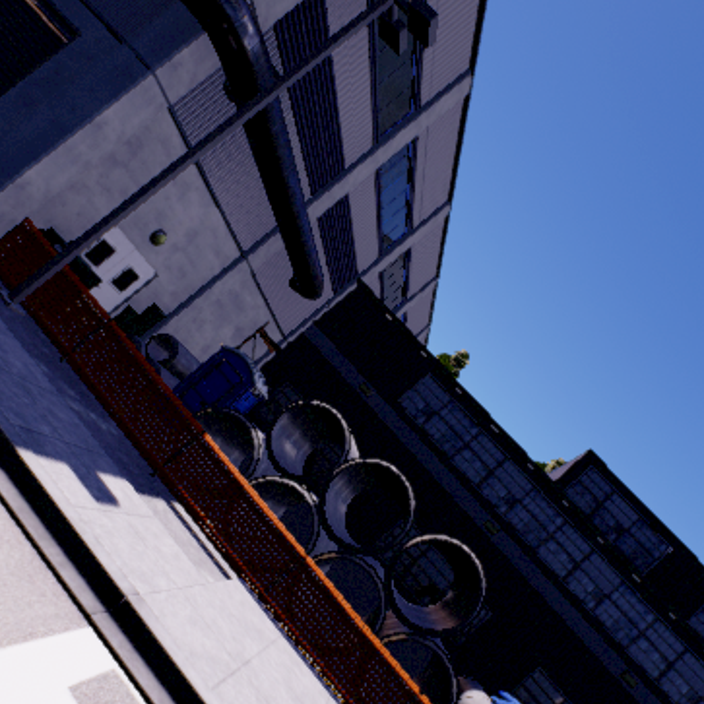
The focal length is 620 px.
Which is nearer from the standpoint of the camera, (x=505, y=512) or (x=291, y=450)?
(x=291, y=450)

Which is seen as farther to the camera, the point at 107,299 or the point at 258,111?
the point at 107,299

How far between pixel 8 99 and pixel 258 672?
12386 mm

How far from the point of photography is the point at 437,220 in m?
30.4

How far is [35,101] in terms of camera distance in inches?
528

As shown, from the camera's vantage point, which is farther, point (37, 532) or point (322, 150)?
point (322, 150)

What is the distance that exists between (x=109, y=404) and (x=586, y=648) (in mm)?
15393

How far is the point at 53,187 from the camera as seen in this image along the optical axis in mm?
13398

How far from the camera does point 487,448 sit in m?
20.0

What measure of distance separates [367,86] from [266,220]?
16.0ft

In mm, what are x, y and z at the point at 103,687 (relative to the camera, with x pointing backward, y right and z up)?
(-4883, -2087, -2822)

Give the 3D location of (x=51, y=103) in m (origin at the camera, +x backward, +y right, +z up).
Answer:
(-13.11, -5.98, 4.84)

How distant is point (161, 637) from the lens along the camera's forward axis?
585 centimetres

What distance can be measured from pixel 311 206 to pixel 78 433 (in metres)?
14.0

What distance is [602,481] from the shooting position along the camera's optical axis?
73.4ft

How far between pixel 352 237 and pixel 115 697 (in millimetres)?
22200

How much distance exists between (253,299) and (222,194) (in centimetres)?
626

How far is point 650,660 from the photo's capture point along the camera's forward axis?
17691mm

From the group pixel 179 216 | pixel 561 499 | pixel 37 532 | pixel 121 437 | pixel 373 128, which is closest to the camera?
pixel 37 532

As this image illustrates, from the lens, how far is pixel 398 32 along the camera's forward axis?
1429 centimetres

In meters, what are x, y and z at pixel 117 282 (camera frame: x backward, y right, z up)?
(-17.60, -6.50, 1.83)

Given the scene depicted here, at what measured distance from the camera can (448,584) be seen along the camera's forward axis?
18752 mm

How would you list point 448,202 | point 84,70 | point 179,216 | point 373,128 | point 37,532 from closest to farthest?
point 37,532, point 84,70, point 179,216, point 373,128, point 448,202
